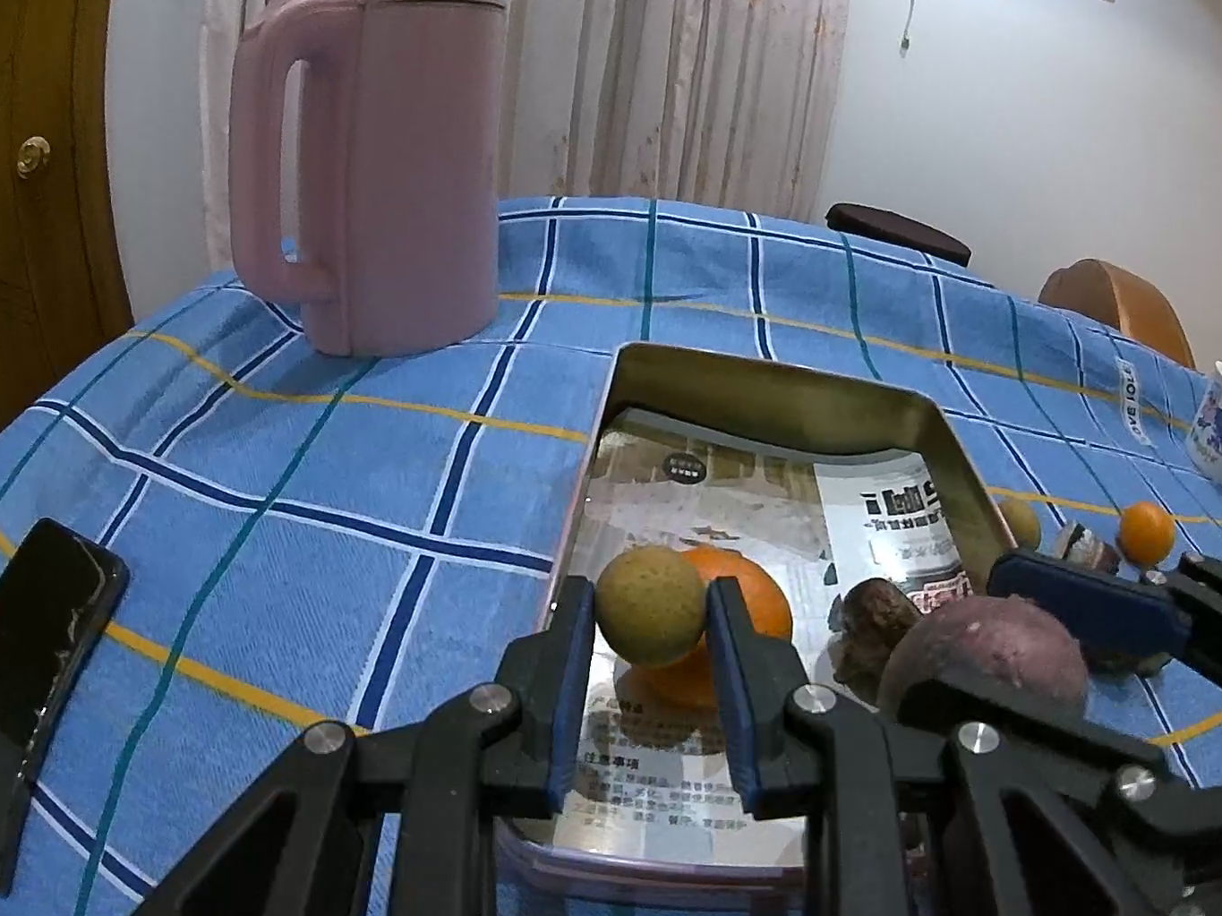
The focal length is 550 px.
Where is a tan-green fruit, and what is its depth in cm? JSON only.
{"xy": [651, 588], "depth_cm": 11.0}
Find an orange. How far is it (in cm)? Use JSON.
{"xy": [686, 681], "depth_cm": 13.7}
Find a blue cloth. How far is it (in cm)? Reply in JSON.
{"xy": [333, 536], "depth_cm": 18.0}
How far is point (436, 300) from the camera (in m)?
0.29
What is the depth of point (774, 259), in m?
0.39
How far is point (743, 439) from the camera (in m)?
0.26
